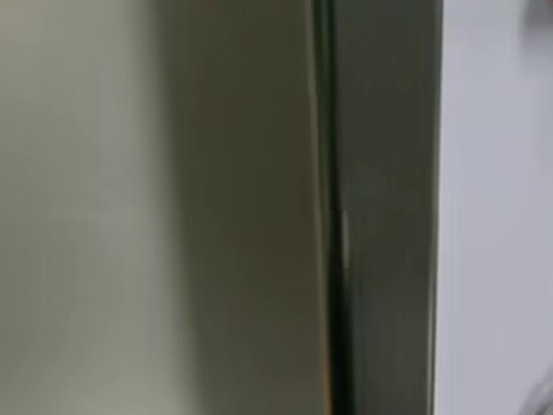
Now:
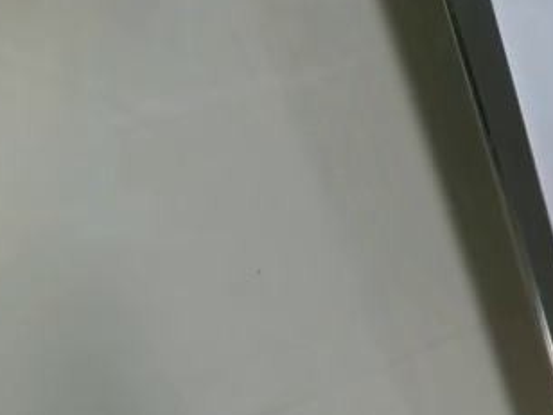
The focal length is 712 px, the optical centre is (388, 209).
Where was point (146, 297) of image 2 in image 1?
[138, 356]
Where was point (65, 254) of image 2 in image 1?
[9, 251]
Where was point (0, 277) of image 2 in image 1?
out of view
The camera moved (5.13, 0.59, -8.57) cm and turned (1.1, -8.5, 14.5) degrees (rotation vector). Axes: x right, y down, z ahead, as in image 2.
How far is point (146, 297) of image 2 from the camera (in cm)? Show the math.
Same point in image 1: (138, 356)
Lens distortion: small
With the camera's turn undone = (138, 356) rotated by (-1.1, 8.5, -14.5) degrees = (294, 408)
Parallax in x = 294 − 146 = 148 px
Pixels from centre = 294 − 388 = -94 px
Depth = (focal length × move right − pixels from centre × move ahead) / parallax = (712 × 5.13 − (-94) × (-8.57)) / 148 = (3652.56 − 805.58) / 148 = 2846.98 / 148 = 19.2 cm
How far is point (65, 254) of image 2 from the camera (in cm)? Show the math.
Same point in image 1: (9, 251)
Lens distortion: small
With the camera's turn undone = (9, 251) rotated by (-1.1, 8.5, -14.5) degrees = (156, 337)
Parallax in x = 156 − 65 = 91 px
Pixels from centre = 156 − 388 = -232 px
Depth = (focal length × move right − pixels from centre × move ahead) / parallax = (712 × 5.13 − (-232) × (-8.57)) / 91 = (3652.56 − 1988.24) / 91 = 1664.32 / 91 = 18.3 cm
